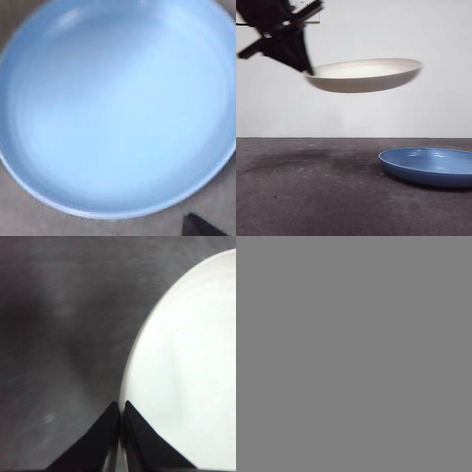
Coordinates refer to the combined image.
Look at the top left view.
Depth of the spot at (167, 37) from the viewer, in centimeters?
39.0 cm

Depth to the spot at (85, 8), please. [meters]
0.405 m

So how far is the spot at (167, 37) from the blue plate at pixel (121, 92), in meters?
0.060 m

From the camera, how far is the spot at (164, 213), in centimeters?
34.0 cm

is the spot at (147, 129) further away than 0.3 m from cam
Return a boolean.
true

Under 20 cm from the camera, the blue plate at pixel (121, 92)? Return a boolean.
false

